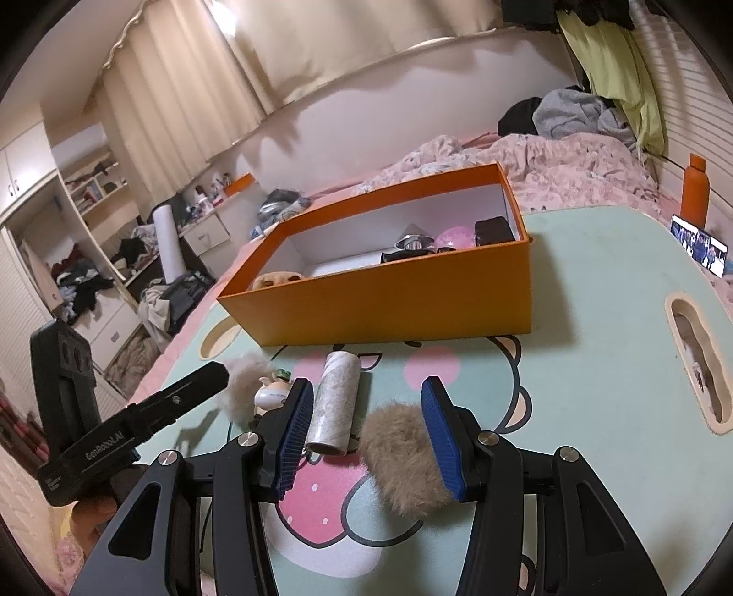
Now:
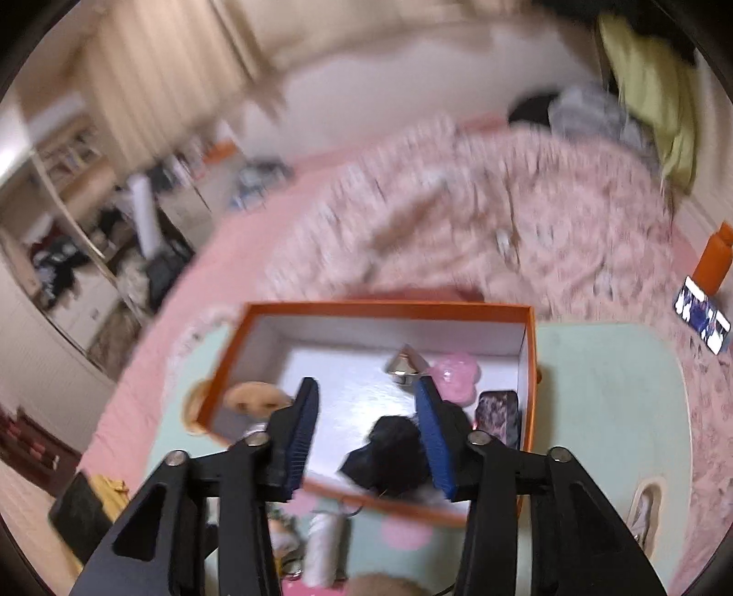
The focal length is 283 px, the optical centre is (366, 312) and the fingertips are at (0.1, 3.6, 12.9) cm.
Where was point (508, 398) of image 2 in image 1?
[497, 221]
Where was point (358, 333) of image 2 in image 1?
[370, 229]
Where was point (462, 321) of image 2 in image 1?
[452, 191]
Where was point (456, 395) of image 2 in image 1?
[459, 248]
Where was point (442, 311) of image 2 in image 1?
[434, 184]
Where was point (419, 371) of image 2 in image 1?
[423, 235]
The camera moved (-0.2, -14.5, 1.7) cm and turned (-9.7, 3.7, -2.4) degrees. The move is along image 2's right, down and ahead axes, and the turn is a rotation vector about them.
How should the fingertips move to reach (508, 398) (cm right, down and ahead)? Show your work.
Same point in image 1: (497, 221)
Lens distortion: too large to triangulate
Depth by eye ~ 15.9 cm
Right of the camera ~ 9.1 cm
Down from the camera ~ 5.5 cm
From the fingertips = (right, down, depth) - fingertips = (9.1, 5.5, 15.9) - (0.1, 3.6, 12.9) = (9.0, 1.9, 3.0) cm
Would closing now pinch that exact spot? no
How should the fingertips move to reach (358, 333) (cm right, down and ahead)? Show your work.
Same point in image 1: (370, 229)
Lens distortion: small
With the camera's turn undone = (370, 229) rotated by (9.7, -3.7, 2.4) degrees = (356, 173)
Shift in y = 173 - 333 = -160 px
Pixels from centre = 173 - 312 = -139 px
Depth = (focal length * move down - pixels from centre * move ahead) / shift = (283 * (-14.5) - (-139) * 1.7) / (-160) = (-4103.5 - (-236.3)) / (-160) = -3867.2 / (-160) = 24.2 cm
Right of the camera = (x - centre x) * depth / focal length = (358 - 366) * 24.2 / 283 = -0.7 cm
Down from the camera = (y - centre y) * depth / focal length = (333 - 312) * 24.2 / 283 = 1.8 cm
From the fingertips = (right, down, depth) - fingertips = (-0.7, 1.8, 24.2) - (0.1, 3.6, 12.9) = (-0.8, -1.8, 11.3) cm
Would closing now pinch that exact spot? no
